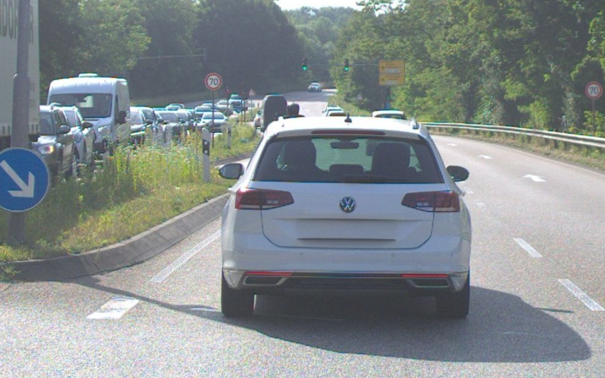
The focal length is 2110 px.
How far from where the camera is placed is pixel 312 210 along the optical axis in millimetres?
13670

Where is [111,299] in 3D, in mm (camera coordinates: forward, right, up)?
(16352, -1473, -846)

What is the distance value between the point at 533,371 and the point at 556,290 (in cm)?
527

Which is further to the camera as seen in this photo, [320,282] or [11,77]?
[11,77]

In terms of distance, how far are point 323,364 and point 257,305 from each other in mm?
1577

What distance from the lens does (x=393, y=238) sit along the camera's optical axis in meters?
13.7

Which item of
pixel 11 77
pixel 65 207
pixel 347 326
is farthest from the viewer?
pixel 11 77

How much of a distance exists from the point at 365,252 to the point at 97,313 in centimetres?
250

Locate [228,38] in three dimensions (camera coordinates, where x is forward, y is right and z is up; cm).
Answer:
(7505, -263, 533)

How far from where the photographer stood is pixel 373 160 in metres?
13.7

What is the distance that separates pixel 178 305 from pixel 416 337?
8.52 feet

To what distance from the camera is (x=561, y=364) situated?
12563mm

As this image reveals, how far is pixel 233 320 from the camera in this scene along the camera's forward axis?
1472 cm

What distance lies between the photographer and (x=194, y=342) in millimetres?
13547

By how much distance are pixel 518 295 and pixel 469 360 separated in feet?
14.6

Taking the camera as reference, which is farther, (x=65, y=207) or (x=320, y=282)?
(x=65, y=207)

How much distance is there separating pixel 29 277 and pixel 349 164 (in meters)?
4.93

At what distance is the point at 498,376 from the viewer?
11939mm

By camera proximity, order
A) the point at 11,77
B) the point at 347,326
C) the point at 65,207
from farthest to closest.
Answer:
the point at 11,77
the point at 65,207
the point at 347,326

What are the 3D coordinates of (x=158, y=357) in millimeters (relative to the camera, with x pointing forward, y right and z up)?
(12801, -871, -1013)

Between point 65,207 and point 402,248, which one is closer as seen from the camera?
point 402,248

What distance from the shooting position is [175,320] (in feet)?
48.9

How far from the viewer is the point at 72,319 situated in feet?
48.6
